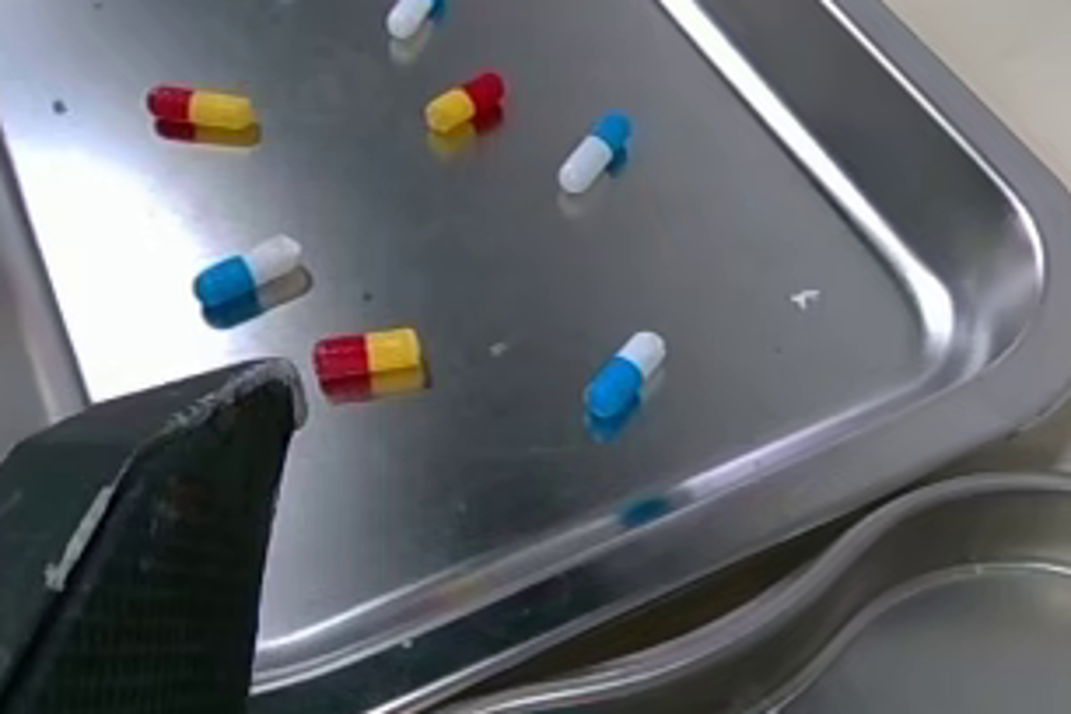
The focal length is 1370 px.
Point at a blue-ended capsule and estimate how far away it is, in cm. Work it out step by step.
Pixel: (271, 260)
Edges: (197, 297), (300, 246)
Size in the image = √((300 - 197)² + (297 - 246)²) = 115 px
Physical size ≈ 2.2 cm
Distance from the camera = focal length × physical size / size in the image = 1370 × 2.2 / 115 = 26.2 cm
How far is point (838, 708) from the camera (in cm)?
21.2
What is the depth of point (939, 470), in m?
0.224
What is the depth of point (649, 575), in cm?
20.5
